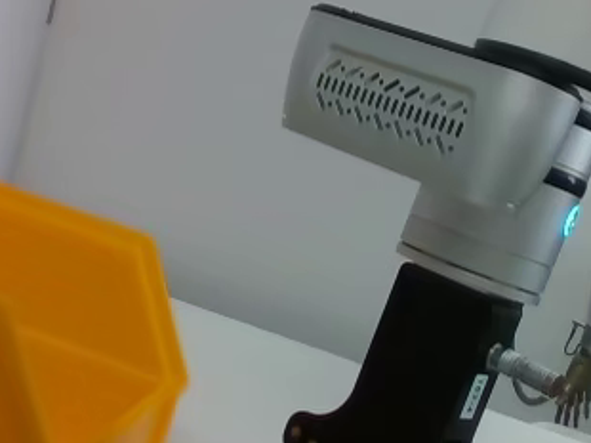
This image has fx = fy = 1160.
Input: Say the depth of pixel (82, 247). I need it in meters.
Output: 0.528 m from the camera.
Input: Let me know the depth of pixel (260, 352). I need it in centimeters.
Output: That's 79.4 cm.
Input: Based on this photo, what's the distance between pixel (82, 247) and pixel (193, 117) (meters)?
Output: 0.346 m
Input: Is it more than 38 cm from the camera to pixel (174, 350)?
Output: Yes
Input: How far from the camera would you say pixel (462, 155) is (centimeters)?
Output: Somewhere near 39.1 cm.
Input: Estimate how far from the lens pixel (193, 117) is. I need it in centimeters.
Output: Roughly 86.2 cm.
